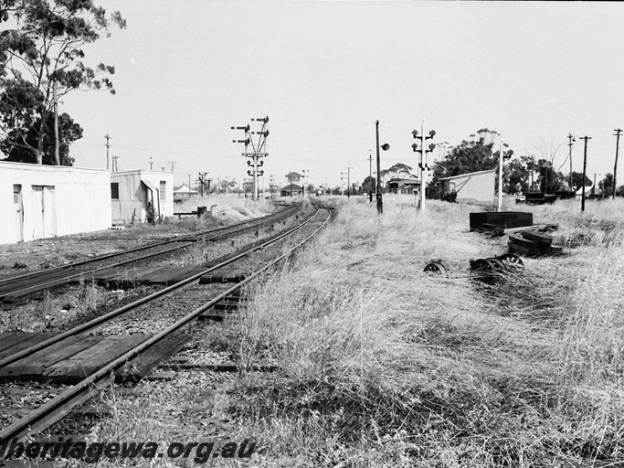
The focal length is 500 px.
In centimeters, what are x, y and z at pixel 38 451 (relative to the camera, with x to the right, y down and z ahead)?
(-179, 143, 328)

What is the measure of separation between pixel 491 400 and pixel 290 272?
18.2 feet

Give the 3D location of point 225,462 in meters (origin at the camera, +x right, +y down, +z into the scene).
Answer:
(-0.53, 1.40, 3.03)

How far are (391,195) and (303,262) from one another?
61.8 m

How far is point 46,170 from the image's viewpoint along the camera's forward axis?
779 inches

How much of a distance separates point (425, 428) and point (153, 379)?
259 centimetres

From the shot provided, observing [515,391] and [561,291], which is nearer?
[515,391]

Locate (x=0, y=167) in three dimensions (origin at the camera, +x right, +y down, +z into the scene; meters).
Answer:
(-10.57, -2.25, 17.00)

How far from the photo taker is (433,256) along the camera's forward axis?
35.9 feet

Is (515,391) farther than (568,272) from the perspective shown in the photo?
No

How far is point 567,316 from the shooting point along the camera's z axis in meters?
5.18

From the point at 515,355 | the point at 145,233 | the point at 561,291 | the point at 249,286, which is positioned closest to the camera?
the point at 515,355

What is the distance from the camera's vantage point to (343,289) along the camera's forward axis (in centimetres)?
688

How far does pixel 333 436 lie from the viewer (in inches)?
128

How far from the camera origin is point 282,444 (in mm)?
3160

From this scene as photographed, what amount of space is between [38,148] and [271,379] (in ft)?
120

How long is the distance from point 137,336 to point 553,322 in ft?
15.9

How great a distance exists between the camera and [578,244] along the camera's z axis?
12.4 metres

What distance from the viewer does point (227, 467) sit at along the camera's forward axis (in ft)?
9.71

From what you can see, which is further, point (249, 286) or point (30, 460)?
point (249, 286)

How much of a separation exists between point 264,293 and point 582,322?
12.3 feet

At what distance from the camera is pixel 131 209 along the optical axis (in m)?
29.3

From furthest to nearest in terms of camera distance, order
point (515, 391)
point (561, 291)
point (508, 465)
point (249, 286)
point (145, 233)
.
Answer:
point (145, 233) → point (249, 286) → point (561, 291) → point (515, 391) → point (508, 465)
